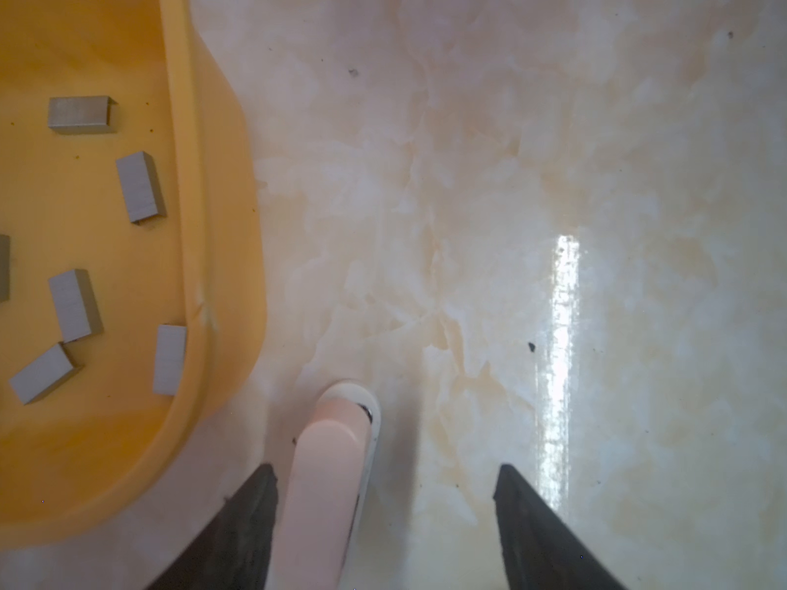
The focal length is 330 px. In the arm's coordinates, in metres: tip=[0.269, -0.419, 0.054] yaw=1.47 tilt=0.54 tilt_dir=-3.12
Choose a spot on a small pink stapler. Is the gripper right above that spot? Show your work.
Small pink stapler: at (327, 486)
Where the gripper would land: (388, 431)
Error right in the image ≈ -0.018 m
Error up in the image ≈ -0.005 m
Image right, in the arm's axes = (cos(yaw), sin(yaw)) = (cos(1.47), sin(1.47)) = (0.101, 0.995)
Image up, in the arm's axes = (-sin(yaw), cos(yaw)) = (-0.995, 0.101)
Move = error right × image right + error up × image up = -0.018 × (0.101, 0.995) + (-0.005) × (-0.995, 0.101) = (0.003, -0.018) m
Target = tip + move = (0.269, -0.419) + (0.003, -0.018) = (0.272, -0.437) m
Distance to move = √(0.003² + (-0.018)²) = 0.018 m
Lined up (within 0.02 m)? 0.018 < 0.02, so yes
